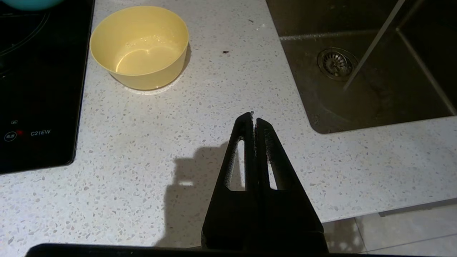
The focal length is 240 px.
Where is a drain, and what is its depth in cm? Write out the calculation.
Position in the image: (337, 61)
Edge pixels: (319, 53), (351, 72)
Span in the image = sqrt((351 - 319)**2 + (72 - 53)**2) = 37 px
Physical span ~ 9.8 cm
Depth = focal length * physical span / span in the image = 240 * 9.8 / 37 = 63.6 cm
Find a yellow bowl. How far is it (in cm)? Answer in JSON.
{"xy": [140, 36], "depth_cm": 34.7}
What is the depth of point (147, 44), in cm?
34.9
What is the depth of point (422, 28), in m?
0.634
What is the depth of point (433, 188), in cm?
27.8
